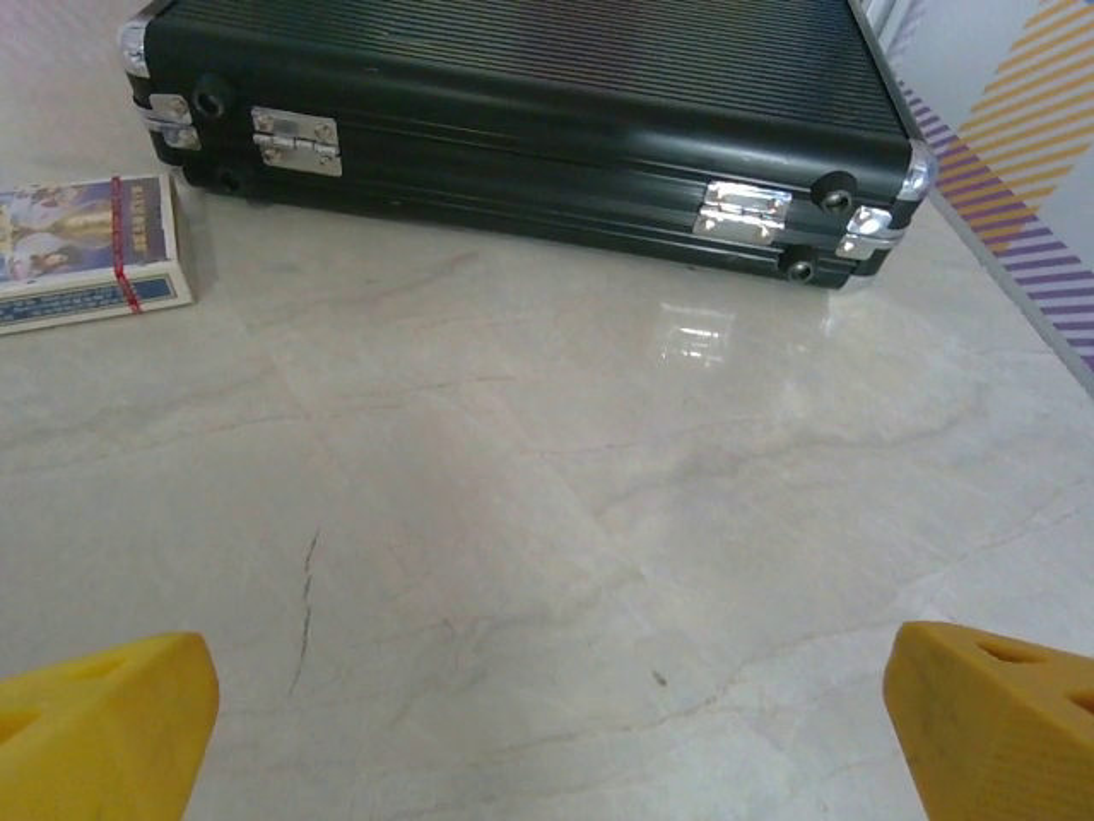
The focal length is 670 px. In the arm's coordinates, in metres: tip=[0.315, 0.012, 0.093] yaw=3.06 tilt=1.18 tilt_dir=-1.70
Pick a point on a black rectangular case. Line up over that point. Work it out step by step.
Black rectangular case: at (511, 103)
Going straight down, the gripper lands at: (507, 799)
Error right in the image ≈ -0.010 m
Error up in the image ≈ 0.204 m
Image right, in the arm's axes = (cos(yaw), sin(yaw)) = (cos(3.06), sin(3.06)) = (-0.997, 0.082)
Image up, in the arm's axes = (-sin(yaw), cos(yaw)) = (-0.082, -0.997)
Move = error right × image right + error up × image up = -0.010 × (-0.997, 0.082) + 0.204 × (-0.082, -0.997) = (-0.007, -0.204) m
New position = tip + move = (0.315, 0.012) + (-0.007, -0.204) = (0.308, -0.192) m
Length of the move = √((-0.007)² + (-0.204)²) = 0.204 m
Lined up before the move (within 0.02 m)? 0.204 ≥ 0.02, so no
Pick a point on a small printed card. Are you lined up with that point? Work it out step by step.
Small printed card: at (86, 257)
Going straight down, the gripper lands at: (507, 799)
Error right in the image ≈ -0.149 m
Error up in the image ≈ 0.153 m
Image right, in the arm's axes = (cos(yaw), sin(yaw)) = (cos(3.06), sin(3.06)) = (-0.997, 0.082)
Image up, in the arm's axes = (-sin(yaw), cos(yaw)) = (-0.082, -0.997)
Move = error right × image right + error up × image up = -0.149 × (-0.997, 0.082) + 0.153 × (-0.082, -0.997) = (0.136, -0.165) m
New position = tip + move = (0.315, 0.012) + (0.136, -0.165) = (0.451, -0.153) m
Length of the move = √(0.136² + (-0.165)²) = 0.214 m
Lined up (within 0.02 m)? 0.214 ≥ 0.02, so no
